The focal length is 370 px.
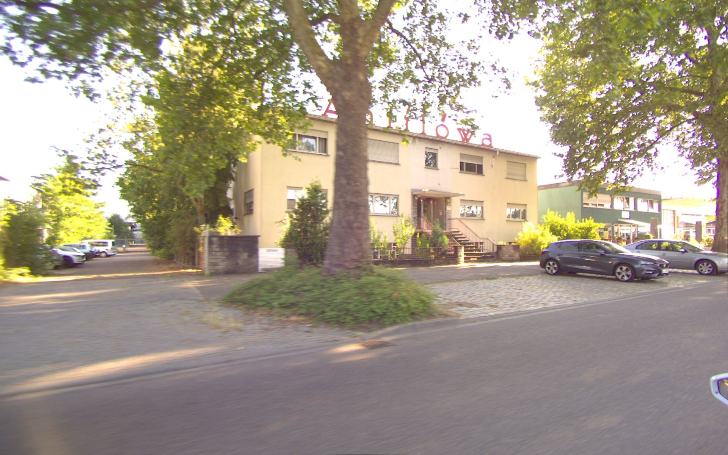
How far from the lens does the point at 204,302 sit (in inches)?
360

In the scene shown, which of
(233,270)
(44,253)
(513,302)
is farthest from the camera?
(233,270)

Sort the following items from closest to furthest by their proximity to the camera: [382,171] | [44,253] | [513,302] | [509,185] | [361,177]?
[44,253], [361,177], [513,302], [382,171], [509,185]

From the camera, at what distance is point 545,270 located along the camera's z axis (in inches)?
612

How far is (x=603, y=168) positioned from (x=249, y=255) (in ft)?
68.6

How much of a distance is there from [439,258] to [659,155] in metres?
19.6

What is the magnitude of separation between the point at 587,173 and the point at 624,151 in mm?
2244

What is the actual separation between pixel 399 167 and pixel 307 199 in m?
9.90

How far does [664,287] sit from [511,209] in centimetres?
2231

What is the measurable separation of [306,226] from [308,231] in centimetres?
36

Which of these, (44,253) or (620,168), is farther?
(620,168)

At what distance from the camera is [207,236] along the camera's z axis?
1397 centimetres

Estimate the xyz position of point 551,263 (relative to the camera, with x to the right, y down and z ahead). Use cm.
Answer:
(766, 134, 1553)

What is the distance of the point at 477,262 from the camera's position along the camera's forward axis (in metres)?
20.3

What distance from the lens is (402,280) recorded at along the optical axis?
8.26m

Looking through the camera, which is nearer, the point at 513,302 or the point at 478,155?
the point at 513,302

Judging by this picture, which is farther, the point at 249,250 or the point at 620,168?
the point at 620,168

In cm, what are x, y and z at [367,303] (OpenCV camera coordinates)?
(2, 127, 673)

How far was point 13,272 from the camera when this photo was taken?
1.40 meters

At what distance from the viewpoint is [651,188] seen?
41340 millimetres

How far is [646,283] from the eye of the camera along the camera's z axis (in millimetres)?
12337

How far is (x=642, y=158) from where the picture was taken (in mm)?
22063

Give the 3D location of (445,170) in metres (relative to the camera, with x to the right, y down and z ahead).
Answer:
(5.56, -4.04, 26.26)
